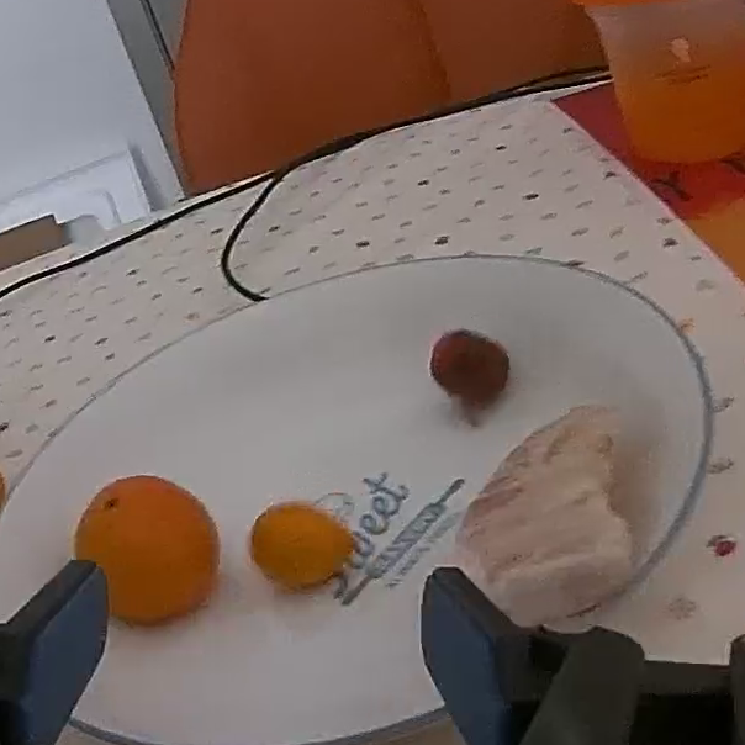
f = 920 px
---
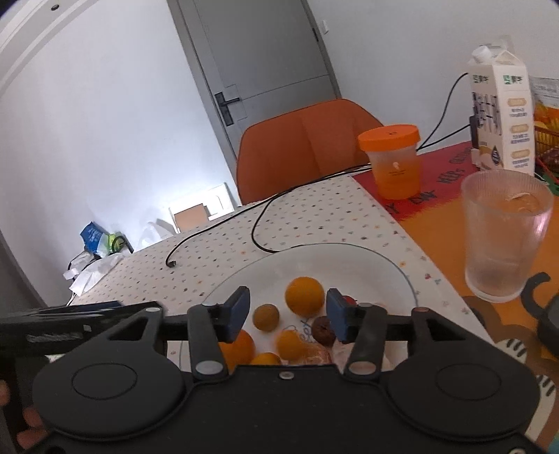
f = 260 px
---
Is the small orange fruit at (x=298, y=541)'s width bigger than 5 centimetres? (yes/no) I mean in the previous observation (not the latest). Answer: No
